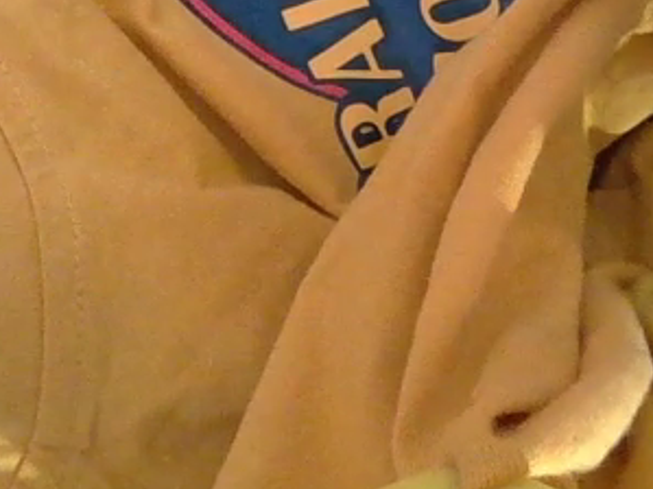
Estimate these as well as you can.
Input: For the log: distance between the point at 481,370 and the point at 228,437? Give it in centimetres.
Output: roughly 7.6 cm
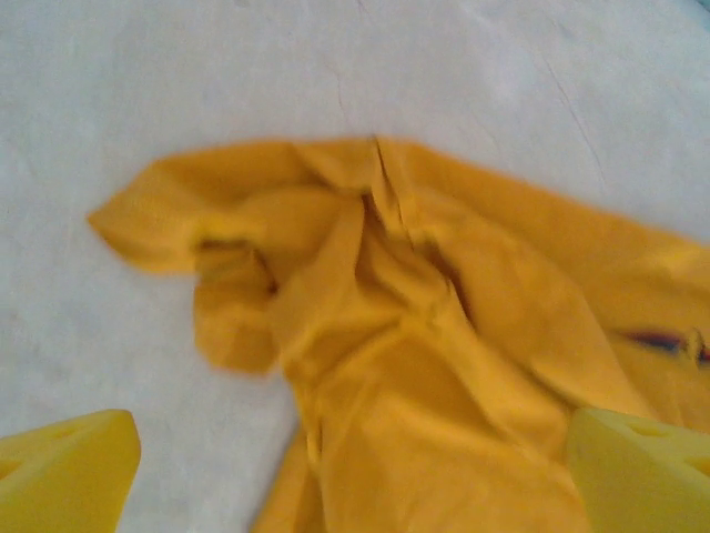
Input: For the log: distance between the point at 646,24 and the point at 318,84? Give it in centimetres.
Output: roughly 20.3 cm
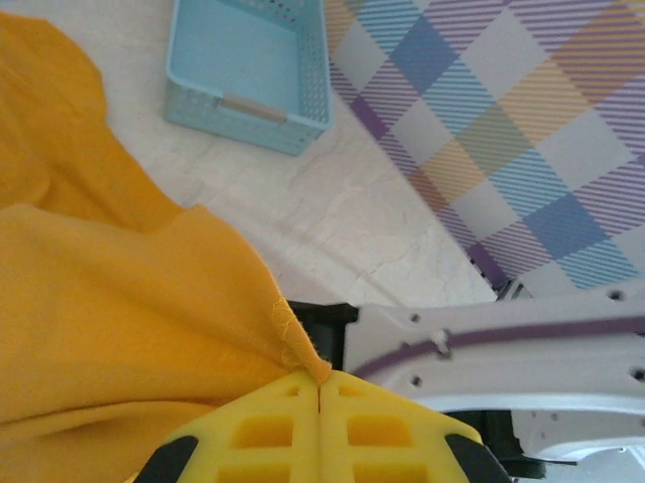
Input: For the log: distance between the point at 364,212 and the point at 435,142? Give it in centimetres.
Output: roughly 20.6 cm
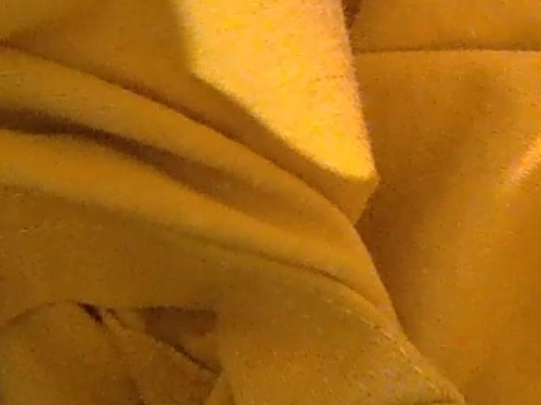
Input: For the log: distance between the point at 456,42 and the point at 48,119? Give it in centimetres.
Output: roughly 5.7 cm
